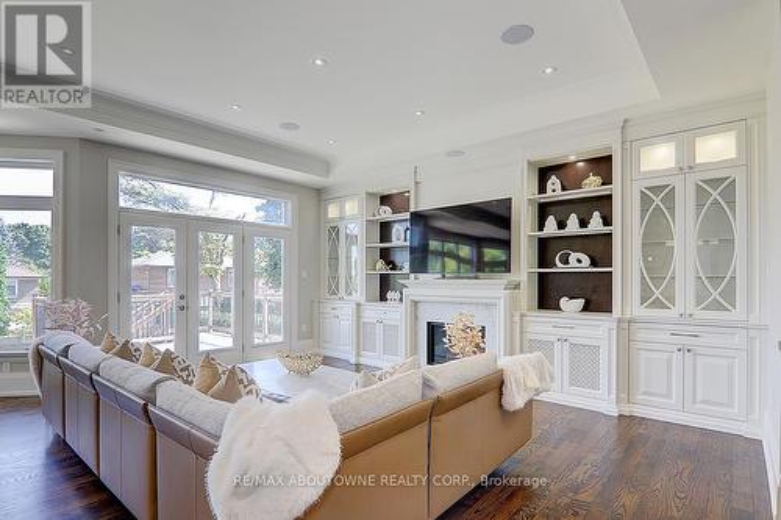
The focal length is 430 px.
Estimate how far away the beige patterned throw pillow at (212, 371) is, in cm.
215.8
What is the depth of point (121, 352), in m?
2.844
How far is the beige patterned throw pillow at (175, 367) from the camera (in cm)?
252.5
